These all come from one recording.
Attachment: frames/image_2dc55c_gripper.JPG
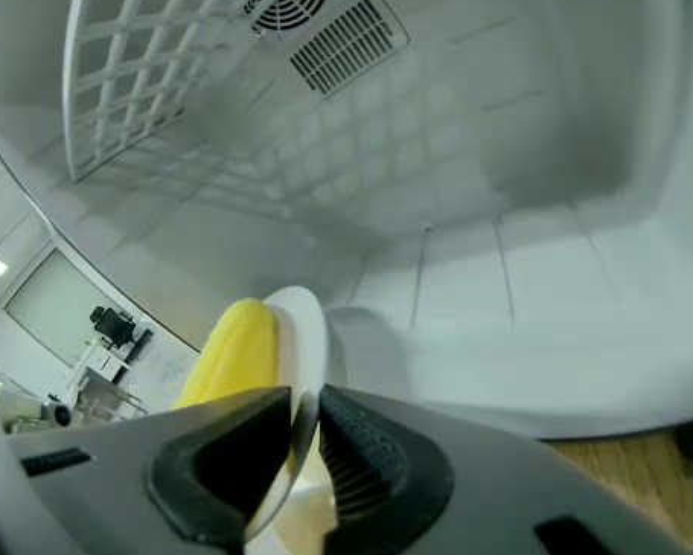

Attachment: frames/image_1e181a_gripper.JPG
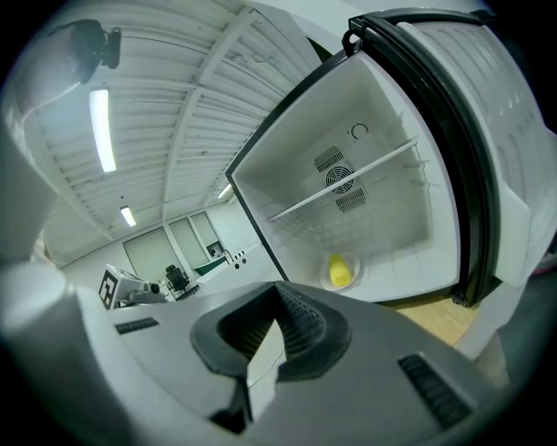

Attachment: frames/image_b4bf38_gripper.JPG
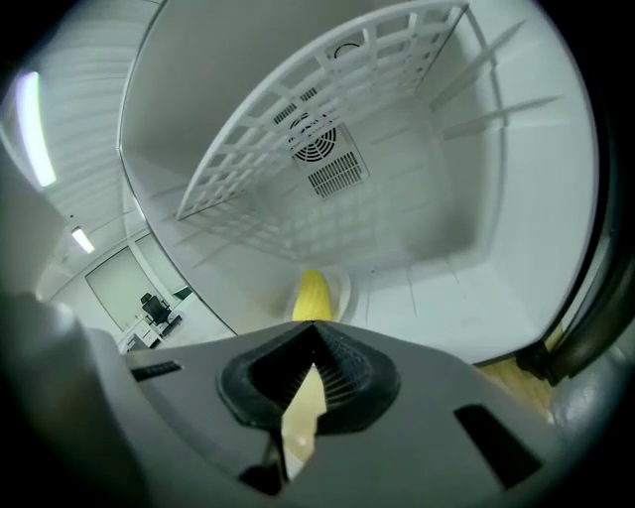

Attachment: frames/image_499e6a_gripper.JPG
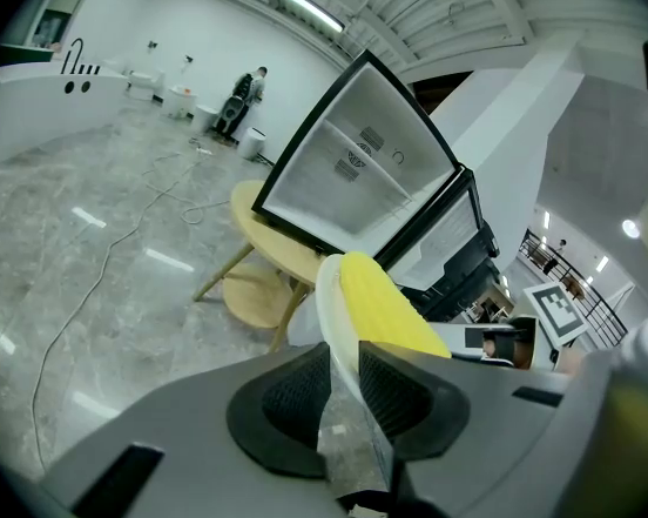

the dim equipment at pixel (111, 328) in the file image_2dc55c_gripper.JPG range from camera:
2.945 m
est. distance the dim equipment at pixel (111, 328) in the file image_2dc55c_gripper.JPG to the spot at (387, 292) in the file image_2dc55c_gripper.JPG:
5.287 m
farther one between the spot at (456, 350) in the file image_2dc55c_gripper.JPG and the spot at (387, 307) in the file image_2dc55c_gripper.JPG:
the spot at (387, 307) in the file image_2dc55c_gripper.JPG
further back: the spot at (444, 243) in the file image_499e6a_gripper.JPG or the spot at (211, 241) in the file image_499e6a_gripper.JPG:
the spot at (211, 241) in the file image_499e6a_gripper.JPG
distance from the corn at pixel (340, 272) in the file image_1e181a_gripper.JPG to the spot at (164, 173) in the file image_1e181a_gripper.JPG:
3.486 m
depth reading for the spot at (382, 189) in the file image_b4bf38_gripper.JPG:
0.222 m
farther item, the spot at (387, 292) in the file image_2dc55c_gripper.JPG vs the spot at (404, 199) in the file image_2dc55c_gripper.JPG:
the spot at (404, 199) in the file image_2dc55c_gripper.JPG
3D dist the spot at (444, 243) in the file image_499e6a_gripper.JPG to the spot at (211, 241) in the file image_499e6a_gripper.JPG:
1.445 m
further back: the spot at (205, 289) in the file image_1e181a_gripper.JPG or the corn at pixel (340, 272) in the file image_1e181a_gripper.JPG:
the spot at (205, 289) in the file image_1e181a_gripper.JPG
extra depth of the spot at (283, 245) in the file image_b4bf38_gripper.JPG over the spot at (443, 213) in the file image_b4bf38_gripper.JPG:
0.153 m
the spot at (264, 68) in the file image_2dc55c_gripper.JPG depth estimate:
0.170 m
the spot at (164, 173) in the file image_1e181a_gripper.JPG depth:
2.265 m
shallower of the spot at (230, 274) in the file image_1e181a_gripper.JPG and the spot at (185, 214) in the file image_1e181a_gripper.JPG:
the spot at (230, 274) in the file image_1e181a_gripper.JPG
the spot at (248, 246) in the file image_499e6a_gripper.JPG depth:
0.679 m
